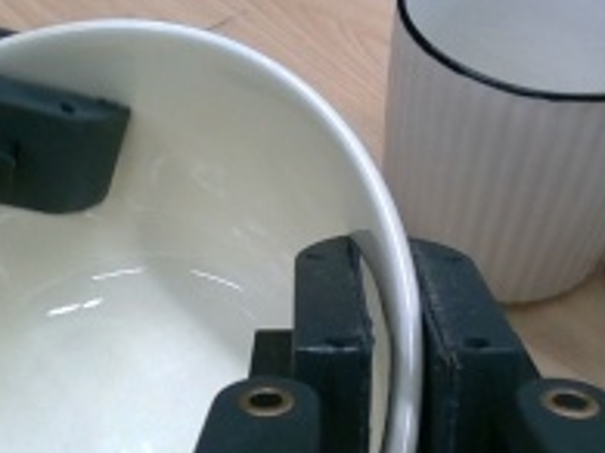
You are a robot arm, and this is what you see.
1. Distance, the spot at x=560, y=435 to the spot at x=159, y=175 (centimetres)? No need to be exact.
Approx. 10 centimetres.
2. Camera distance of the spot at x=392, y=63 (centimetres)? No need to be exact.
Approx. 20 centimetres.
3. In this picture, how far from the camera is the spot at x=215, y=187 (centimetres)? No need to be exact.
Approx. 13 centimetres.
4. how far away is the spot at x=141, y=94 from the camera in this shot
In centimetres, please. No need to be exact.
Approx. 12 centimetres.
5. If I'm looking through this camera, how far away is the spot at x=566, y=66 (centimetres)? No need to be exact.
Approx. 23 centimetres.
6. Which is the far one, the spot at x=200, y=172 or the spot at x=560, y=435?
The spot at x=200, y=172.
